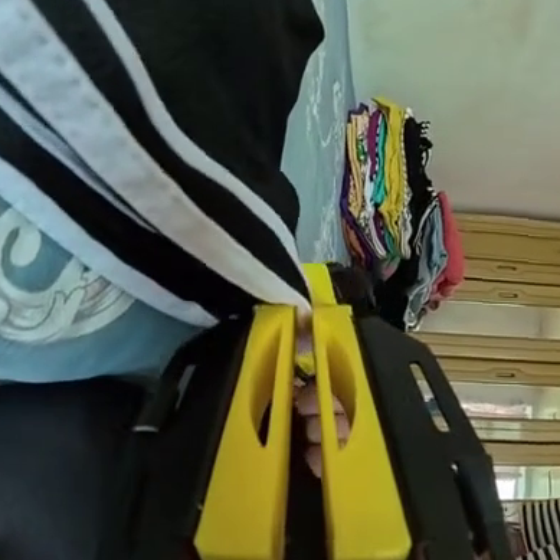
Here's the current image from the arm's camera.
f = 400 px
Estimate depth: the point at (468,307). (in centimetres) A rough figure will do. 210 centimetres
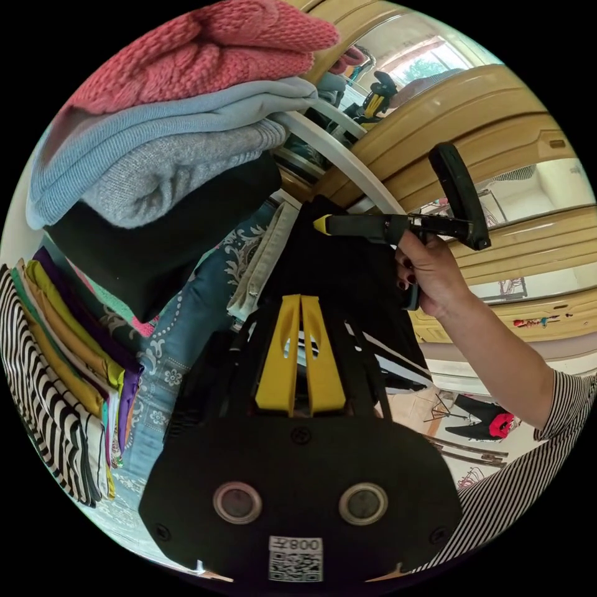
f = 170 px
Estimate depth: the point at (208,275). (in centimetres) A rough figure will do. 36 centimetres
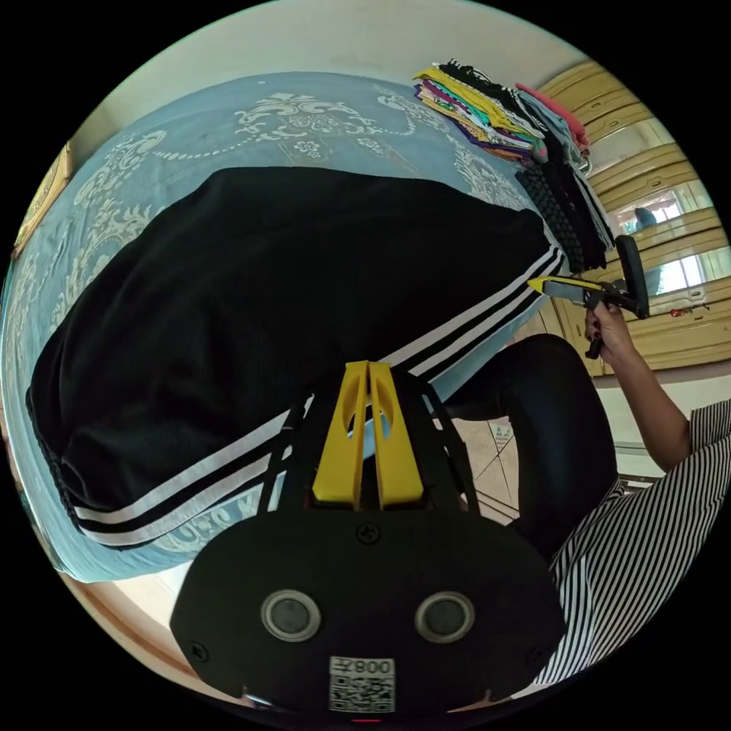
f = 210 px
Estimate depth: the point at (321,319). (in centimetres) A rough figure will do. 22 centimetres
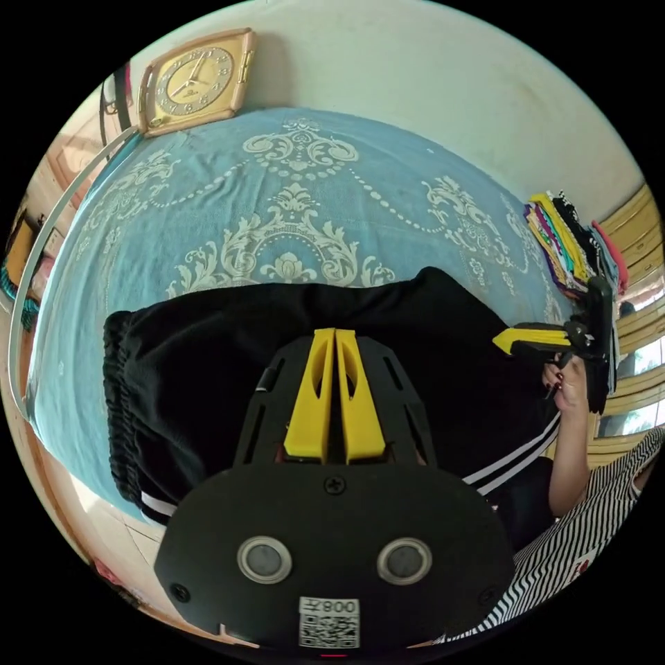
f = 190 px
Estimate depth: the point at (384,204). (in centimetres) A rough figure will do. 33 centimetres
